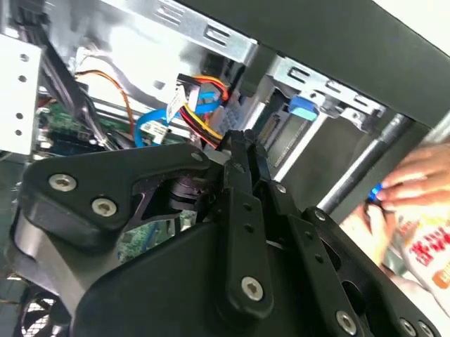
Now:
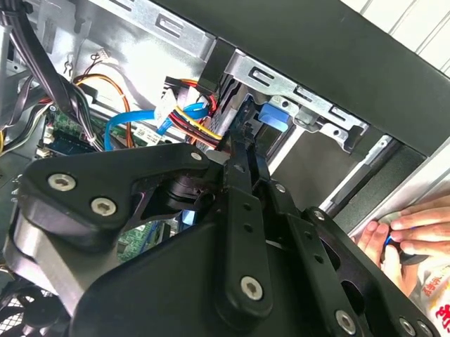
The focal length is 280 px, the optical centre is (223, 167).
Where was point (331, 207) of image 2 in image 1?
[350, 181]
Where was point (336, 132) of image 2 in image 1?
[355, 115]
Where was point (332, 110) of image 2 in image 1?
[356, 98]
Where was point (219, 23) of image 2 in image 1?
[265, 30]
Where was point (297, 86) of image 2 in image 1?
[329, 80]
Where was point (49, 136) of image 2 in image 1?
[45, 139]
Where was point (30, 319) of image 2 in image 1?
[56, 319]
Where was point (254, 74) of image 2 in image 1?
[292, 73]
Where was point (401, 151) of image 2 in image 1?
[412, 127]
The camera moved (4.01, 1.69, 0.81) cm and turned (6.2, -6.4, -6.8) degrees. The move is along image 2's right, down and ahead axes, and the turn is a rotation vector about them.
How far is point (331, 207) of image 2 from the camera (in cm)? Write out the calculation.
Same point in image 1: (350, 181)
Lens distortion: small
Without the rotation = (350, 181) rotated by (-6.2, 6.4, 6.8) degrees = (387, 232)
Disparity in x = 387 − 331 = 56 px
Pixels from centre = 387 − 223 = 164 px
Depth = (focal length × move right − pixels from centre × move ahead) / disparity = (280 × 4.01 − 164 × 0.81) / 56 = (1122.8 − 132.84) / 56 = 989.96 / 56 = 17.7 cm
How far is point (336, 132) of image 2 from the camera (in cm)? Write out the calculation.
Same point in image 1: (355, 115)
Lens distortion: small
Without the rotation = (355, 115) rotated by (-6.2, 6.4, 6.8) degrees = (397, 162)
Disparity in x = 397 − 336 = 61 px
Pixels from centre = 397 − 223 = 174 px
Depth = (focal length × move right − pixels from centre × move ahead) / disparity = (280 × 4.01 − 174 × 0.81) / 61 = (1122.8 − 140.94) / 61 = 981.86 / 61 = 16.1 cm
